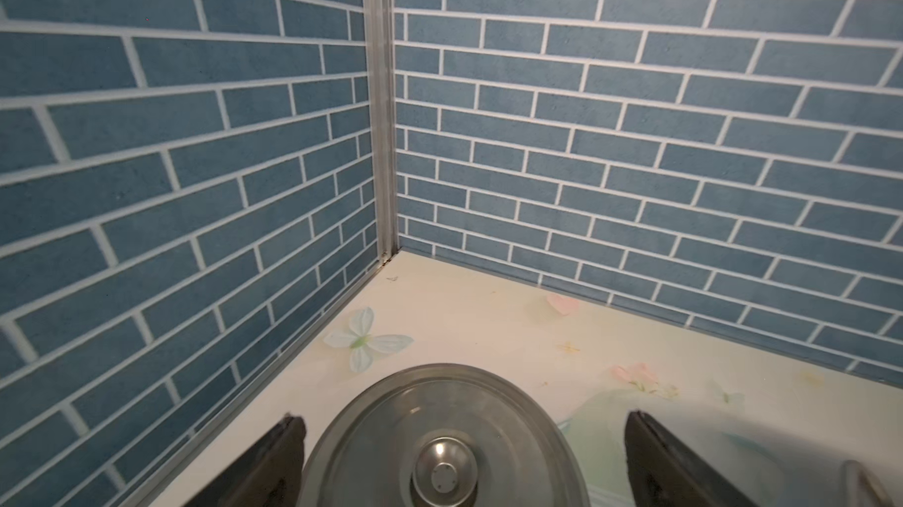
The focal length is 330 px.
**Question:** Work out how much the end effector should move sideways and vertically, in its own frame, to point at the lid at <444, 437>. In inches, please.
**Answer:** Move the gripper 0.8 in left and 9.9 in down.

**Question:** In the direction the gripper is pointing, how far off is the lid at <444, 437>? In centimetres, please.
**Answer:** About 15.8 cm, forward only.

